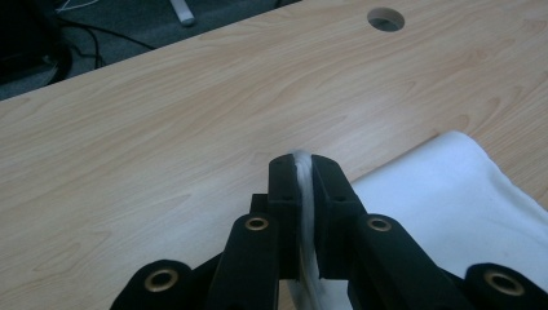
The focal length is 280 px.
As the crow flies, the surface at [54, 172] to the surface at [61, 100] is 3.5 in.
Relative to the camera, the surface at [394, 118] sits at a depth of 11.7 in.
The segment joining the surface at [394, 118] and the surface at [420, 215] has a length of 4.5 in.
